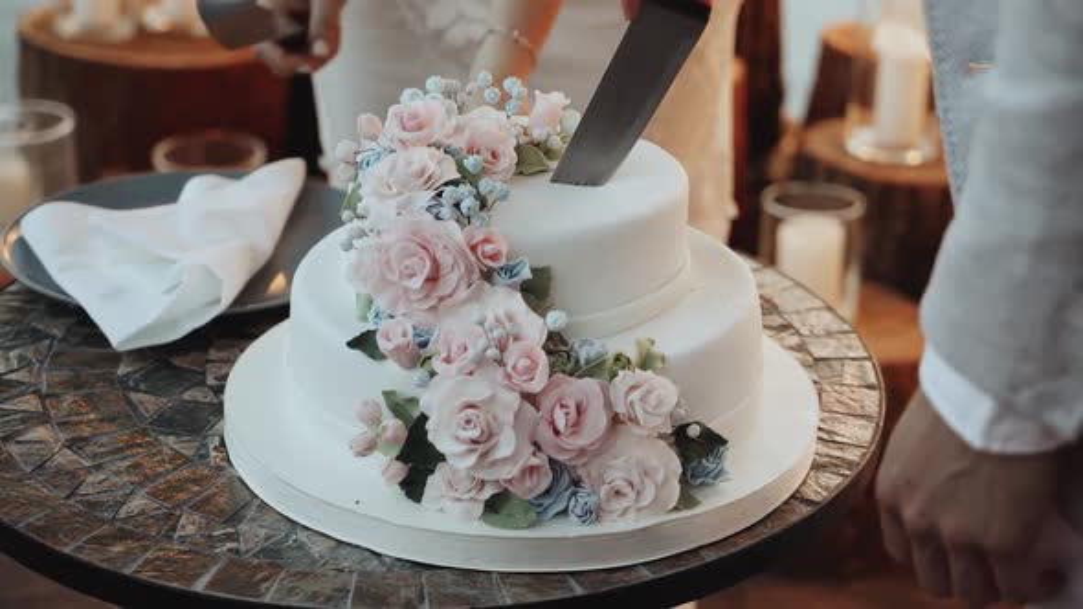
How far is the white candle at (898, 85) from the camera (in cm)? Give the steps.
Endpoints: (902, 22), (900, 149)
Physical size ≈ 23.0 cm
Size in the image = √((902 - 900)² + (149 - 22)²) = 127 px
Focal length ≈ 1550 px
Distance from the camera = focal length × physical size / size in the image = 1550 × 23.0 / 127 = 280.7 cm
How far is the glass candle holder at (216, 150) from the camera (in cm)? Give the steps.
Endpoints: (151, 151), (268, 149)
Physical size ≈ 18.1 cm
Size in the image = √((268 - 151)² + (151 - 149)²) = 117 px
Distance from the camera = focal length × physical size / size in the image = 1550 × 18.1 / 117 = 239.8 cm
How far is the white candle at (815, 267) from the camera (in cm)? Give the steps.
Endpoints: (835, 217), (835, 307)
Physical size ≈ 15.4 cm
Size in the image = 307 - 217 = 90 px
Distance from the camera = focal length × physical size / size in the image = 1550 × 15.4 / 90 = 265.2 cm
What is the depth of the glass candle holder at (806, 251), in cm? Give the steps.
Endpoints: (848, 187), (848, 319)
Physical size ≈ 22.6 cm
Size in the image = 319 - 187 = 132 px
Distance from the camera = focal length × physical size / size in the image = 1550 × 22.6 / 132 = 265.4 cm
